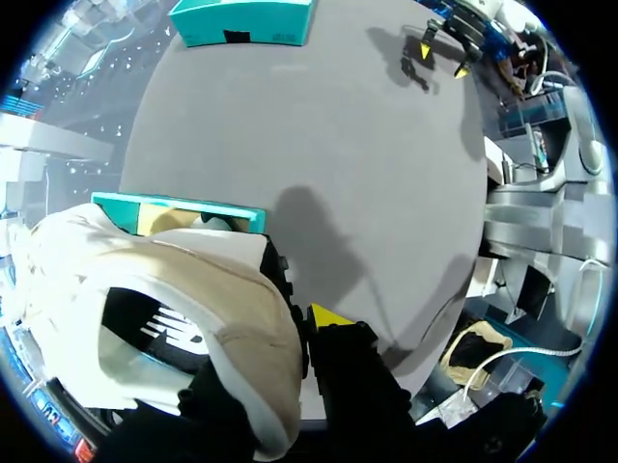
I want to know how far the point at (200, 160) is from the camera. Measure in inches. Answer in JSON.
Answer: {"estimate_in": 13.6}
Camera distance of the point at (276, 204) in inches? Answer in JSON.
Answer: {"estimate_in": 14.6}
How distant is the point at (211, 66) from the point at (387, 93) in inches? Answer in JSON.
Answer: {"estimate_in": 16.1}
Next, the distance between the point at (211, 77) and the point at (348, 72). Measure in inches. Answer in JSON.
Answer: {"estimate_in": 11.9}
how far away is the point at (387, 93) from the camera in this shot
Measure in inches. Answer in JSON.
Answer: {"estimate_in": 14.4}
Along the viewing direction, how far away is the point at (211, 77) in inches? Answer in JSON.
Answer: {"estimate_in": 12.6}
